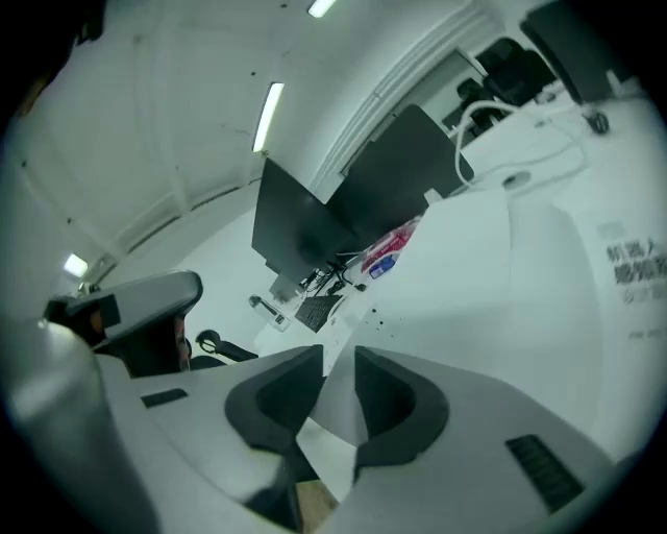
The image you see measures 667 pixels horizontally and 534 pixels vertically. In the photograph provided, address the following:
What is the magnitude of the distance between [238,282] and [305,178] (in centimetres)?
302.1

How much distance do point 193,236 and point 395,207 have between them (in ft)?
11.13

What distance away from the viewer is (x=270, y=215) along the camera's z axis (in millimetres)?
571

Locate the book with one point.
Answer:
(584, 282)

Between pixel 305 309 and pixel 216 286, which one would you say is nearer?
pixel 305 309

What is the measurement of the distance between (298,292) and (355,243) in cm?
89.1

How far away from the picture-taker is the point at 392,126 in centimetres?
29.5

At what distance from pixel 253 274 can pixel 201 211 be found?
1.82 metres

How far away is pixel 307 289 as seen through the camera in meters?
1.04

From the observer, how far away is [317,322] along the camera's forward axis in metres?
0.46

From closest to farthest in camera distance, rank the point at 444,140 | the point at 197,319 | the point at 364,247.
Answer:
1. the point at 444,140
2. the point at 364,247
3. the point at 197,319

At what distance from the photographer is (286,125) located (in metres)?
2.71

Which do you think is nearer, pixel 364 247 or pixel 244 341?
pixel 364 247

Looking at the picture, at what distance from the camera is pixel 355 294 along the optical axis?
422mm

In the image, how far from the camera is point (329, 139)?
2780mm

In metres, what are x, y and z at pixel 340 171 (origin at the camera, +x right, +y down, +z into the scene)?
(0.100, -2.372, 3.526)

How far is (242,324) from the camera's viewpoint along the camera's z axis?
2199 millimetres

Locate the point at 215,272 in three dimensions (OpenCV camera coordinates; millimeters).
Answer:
(-2044, 81, 2283)
